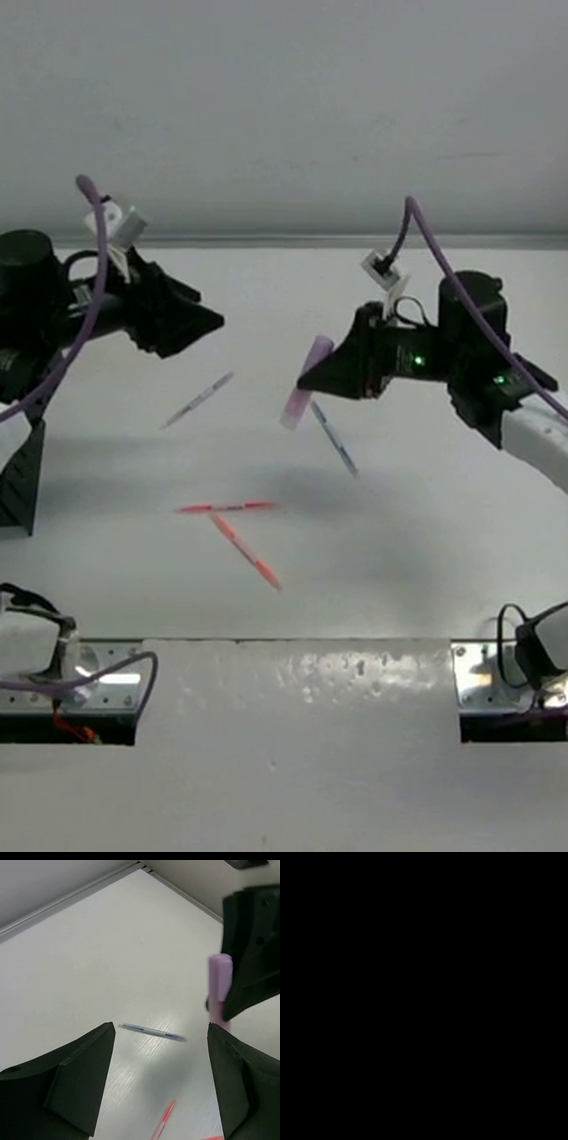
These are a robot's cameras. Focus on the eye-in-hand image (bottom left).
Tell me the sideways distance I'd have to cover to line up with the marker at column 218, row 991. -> My estimate is 5.3 centimeters to the right.
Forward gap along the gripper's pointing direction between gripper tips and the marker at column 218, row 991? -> Looks like 5.9 centimeters.
